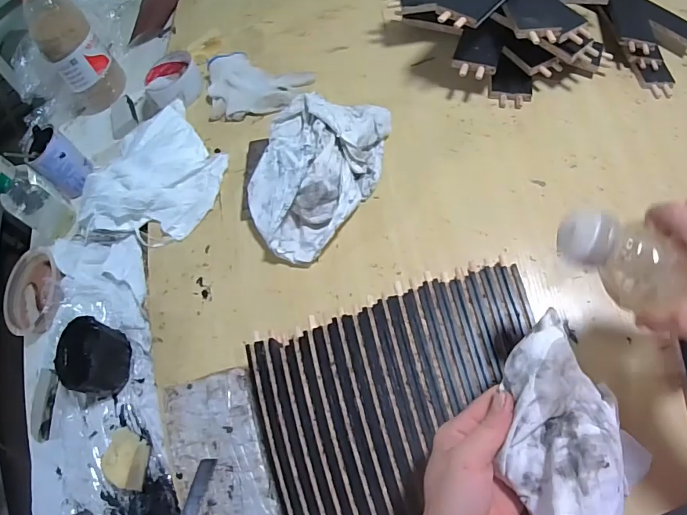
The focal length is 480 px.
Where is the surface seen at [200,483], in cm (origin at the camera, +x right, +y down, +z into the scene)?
(-15.0, 20.4, 41.5)

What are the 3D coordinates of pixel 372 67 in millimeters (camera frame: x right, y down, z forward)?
(25, -260, 629)

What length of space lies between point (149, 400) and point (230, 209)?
25.1 centimetres

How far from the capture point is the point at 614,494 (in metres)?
0.258

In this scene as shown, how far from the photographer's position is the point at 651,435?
396mm

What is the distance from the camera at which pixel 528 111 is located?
57.2 cm

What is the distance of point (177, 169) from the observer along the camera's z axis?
1.995ft

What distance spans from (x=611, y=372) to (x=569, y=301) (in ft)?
0.299

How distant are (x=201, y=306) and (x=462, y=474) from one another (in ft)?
1.241

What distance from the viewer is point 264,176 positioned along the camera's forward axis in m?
0.555

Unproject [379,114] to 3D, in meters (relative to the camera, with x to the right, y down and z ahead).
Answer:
(0.036, -0.172, 0.564)

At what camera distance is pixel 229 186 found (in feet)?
2.024

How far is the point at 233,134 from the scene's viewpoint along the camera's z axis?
0.647 m

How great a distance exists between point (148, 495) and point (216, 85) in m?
0.543

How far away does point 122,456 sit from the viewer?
0.477 m

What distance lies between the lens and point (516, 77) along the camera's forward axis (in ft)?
1.859
